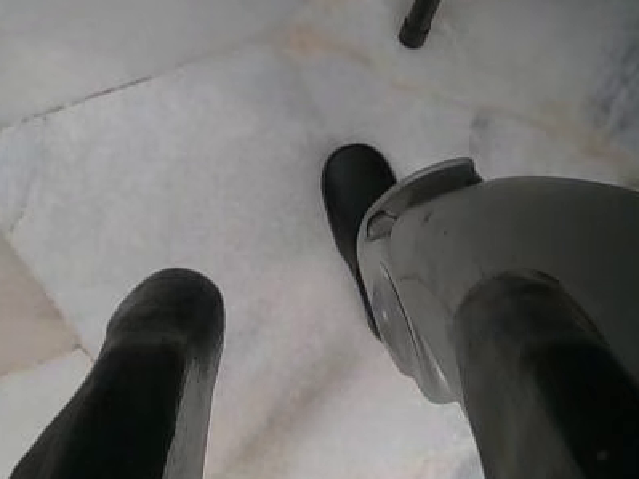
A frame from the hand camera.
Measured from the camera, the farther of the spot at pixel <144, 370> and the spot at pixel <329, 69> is the spot at pixel <329, 69>.
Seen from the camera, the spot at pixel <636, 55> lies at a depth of 58.2cm.
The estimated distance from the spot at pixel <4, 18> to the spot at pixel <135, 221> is 20.8cm.
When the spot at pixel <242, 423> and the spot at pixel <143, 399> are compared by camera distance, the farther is the spot at pixel <242, 423>.
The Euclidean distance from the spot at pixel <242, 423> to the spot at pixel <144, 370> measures 57.7cm.
